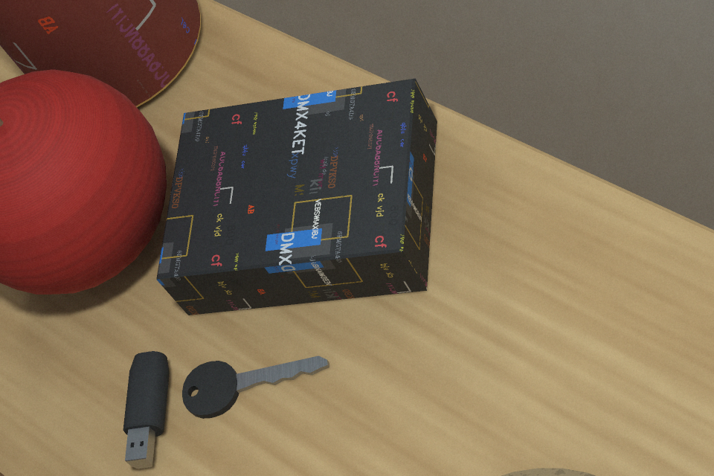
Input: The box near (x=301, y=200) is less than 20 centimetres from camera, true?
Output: no
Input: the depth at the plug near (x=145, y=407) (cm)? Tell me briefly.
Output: 53.2 centimetres.
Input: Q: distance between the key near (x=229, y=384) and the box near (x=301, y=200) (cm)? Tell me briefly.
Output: About 6.8 centimetres apart.
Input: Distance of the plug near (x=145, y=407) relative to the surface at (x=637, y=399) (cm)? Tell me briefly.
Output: I get 16.7 centimetres.
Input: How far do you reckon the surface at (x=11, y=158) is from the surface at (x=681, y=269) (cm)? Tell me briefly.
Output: My estimate is 22.6 centimetres.
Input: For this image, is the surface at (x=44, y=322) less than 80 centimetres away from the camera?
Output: yes
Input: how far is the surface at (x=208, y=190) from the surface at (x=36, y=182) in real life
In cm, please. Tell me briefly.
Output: Straight line: 6.1 centimetres.
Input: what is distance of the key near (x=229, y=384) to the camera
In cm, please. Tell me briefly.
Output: I'd estimate 53.4 centimetres.
